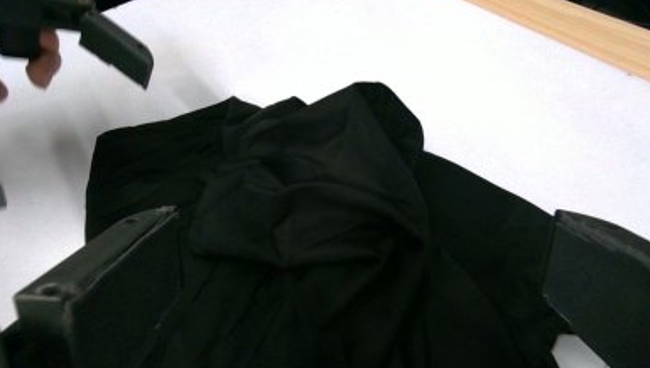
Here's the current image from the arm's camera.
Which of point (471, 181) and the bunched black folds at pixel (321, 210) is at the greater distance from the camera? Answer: point (471, 181)
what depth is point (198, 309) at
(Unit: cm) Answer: roughly 15.6 centimeters
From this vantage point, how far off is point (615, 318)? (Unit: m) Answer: roughly 0.070 meters
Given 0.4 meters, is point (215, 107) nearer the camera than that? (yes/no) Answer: yes
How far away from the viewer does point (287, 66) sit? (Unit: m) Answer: roughly 0.305 meters
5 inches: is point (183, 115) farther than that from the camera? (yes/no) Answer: yes
